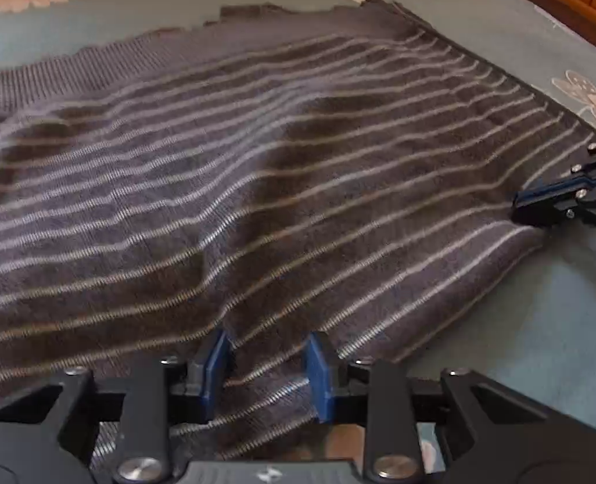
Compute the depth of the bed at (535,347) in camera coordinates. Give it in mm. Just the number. 183
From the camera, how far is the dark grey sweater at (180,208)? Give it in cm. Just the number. 19.3
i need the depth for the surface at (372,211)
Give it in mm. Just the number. 209
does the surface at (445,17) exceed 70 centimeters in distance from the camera no
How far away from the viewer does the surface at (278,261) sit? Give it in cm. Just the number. 18.0
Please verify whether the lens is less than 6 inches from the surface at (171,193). no
